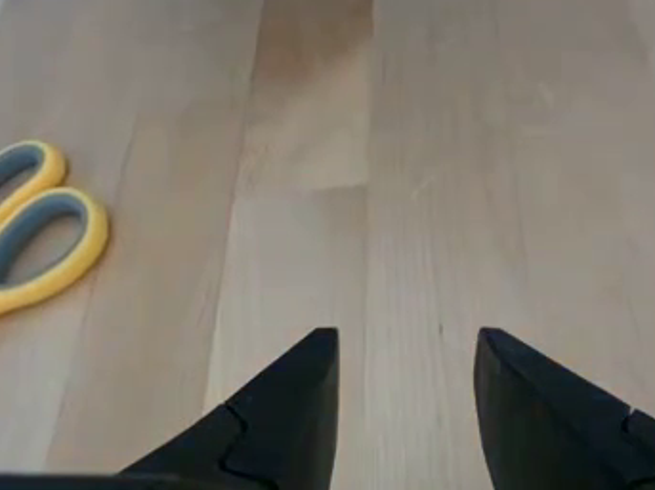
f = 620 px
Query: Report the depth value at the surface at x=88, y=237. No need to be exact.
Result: about 211 mm
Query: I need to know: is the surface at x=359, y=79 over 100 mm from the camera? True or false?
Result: true
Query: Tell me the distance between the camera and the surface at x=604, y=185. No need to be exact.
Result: about 180 mm
